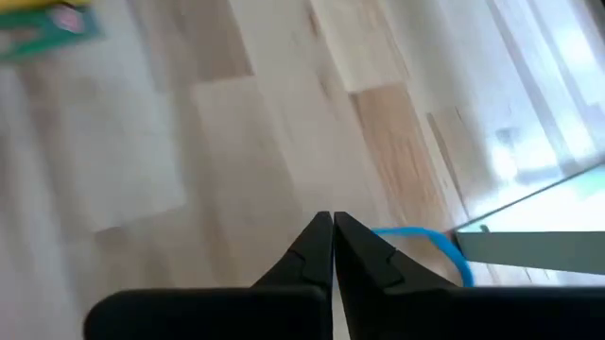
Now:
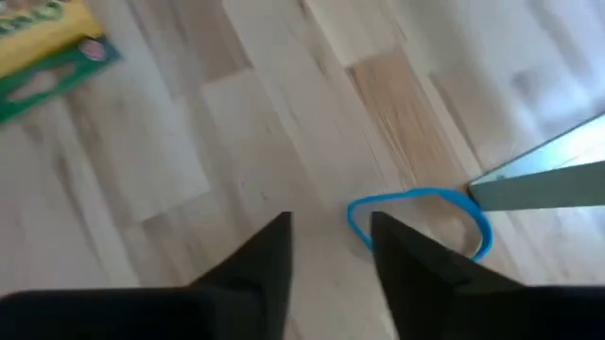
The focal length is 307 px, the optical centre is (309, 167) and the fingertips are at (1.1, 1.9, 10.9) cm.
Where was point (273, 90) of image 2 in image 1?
[272, 103]
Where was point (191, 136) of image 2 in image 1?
[172, 139]
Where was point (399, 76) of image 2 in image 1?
[399, 111]
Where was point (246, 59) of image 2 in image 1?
[247, 66]
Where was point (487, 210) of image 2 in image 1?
[469, 259]
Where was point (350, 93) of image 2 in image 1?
[350, 121]
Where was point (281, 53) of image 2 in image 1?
[285, 66]
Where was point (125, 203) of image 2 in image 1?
[76, 209]
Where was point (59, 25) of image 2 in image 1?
out of view
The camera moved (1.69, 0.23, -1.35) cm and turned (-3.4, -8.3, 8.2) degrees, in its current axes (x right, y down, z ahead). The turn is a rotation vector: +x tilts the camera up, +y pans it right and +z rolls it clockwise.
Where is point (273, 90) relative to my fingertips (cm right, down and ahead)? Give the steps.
Same point in image 1: (272, 103)
Lens distortion: small
Without the rotation = (272, 103) rotated by (3.4, 8.3, -8.2) degrees = (306, 87)
Parallax in x = 306 - 273 = 33 px
Pixels from centre = 306 - 309 = -3 px
Depth = (focal length * move right - pixels from centre * move ahead) / parallax = (307 * 1.69 - (-3) * (-1.35)) / 33 = (518.83 - 4.05) / 33 = 514.78 / 33 = 15.6 cm
Right of the camera = (x - centre x) * depth / focal length = (273 - 309) * 15.6 / 307 = -1.8 cm
Down from the camera = (y - centre y) * depth / focal length = (90 - 167) * 15.6 / 307 = -3.9 cm
Offset = (right, down, depth) - fingertips = (-1.8, -3.9, 15.6) - (1.1, 1.9, 10.9) = (-2.9, -5.8, 4.7) cm
Between the fingers? no
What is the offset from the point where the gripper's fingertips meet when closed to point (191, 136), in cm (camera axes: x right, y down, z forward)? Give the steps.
Same point in image 1: (172, 139)
Lens distortion: small
Without the rotation = (172, 139) rotated by (3.4, 8.3, -8.2) degrees = (218, 138)
Parallax in x = 218 - 191 = 27 px
Pixels from centre = 218 - 309 = -91 px
Depth = (focal length * move right - pixels from centre * move ahead) / parallax = (307 * 1.69 - (-91) * (-1.35)) / 27 = (518.83 - 122.85) / 27 = 395.98 / 27 = 14.7 cm
Right of the camera = (x - centre x) * depth / focal length = (191 - 309) * 14.7 / 307 = -5.7 cm
Down from the camera = (y - centre y) * depth / focal length = (136 - 167) * 14.7 / 307 = -1.5 cm
Offset = (right, down, depth) - fingertips = (-5.7, -1.5, 14.7) - (1.1, 1.9, 10.9) = (-6.8, -3.4, 3.8) cm
Between the fingers? no
